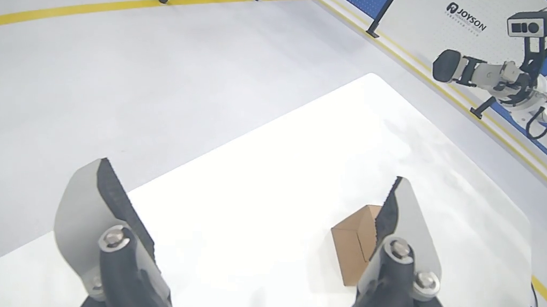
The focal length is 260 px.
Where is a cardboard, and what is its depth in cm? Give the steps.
Pixel: (355, 233)
Opposite edges: (347, 285), (357, 211)
Size in the image = √((357 − 347)² + (285 − 211)²) = 75 px
True size ≈ 9.8 cm
Depth = focal length × true size ÷ size in the image = 260 × 9.8 ÷ 75 = 34.0 cm
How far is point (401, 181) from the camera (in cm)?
11.1
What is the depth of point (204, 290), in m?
0.27
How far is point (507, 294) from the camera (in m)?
0.45
